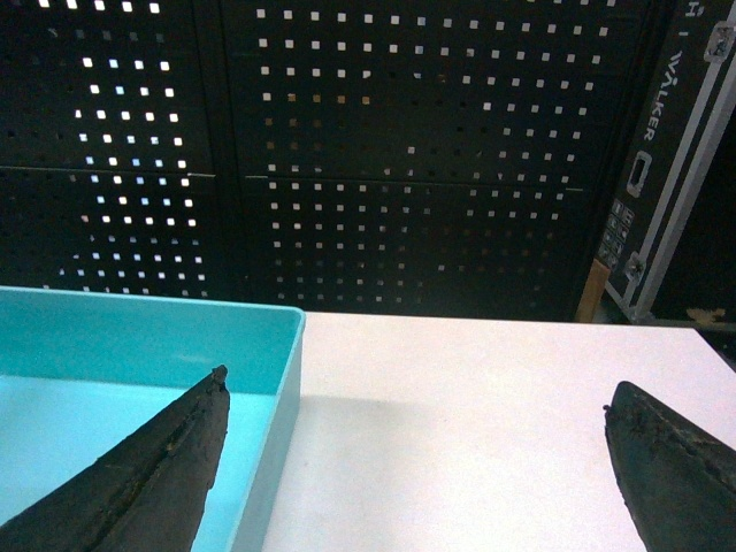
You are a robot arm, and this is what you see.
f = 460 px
- Depth to the black flight case at pixel (679,173), please. In metres, please.
- 1.534 m.
- depth of the point at (648,91)
In metres, please.
- 0.621 m.
- Compute the depth of the point at (591,90) in camera coordinates. In metres, please.
- 0.678 m.
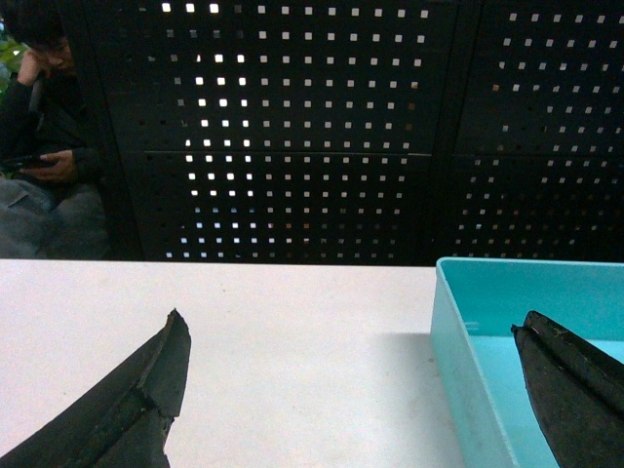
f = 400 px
- Depth to the white table at pixel (293,341), please. In metres, please.
- 0.435 m.
- depth of the point at (465,100)
In metres, please.
- 0.702 m.
- Compute the depth of the point at (400,16) in camera coordinates. In metres, please.
- 0.625 m.
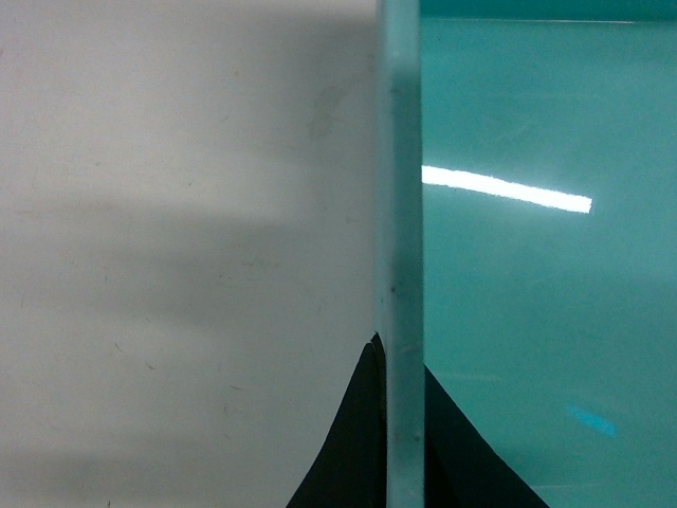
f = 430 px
- Depth to the white tabletop at pixel (160,265), please. In metres, please.
- 0.152 m.
- depth of the point at (312,76)
In metres, please.
- 0.157 m.
- Compute the depth of the point at (204,423) in camera coordinates. In metres, please.
- 0.152 m.
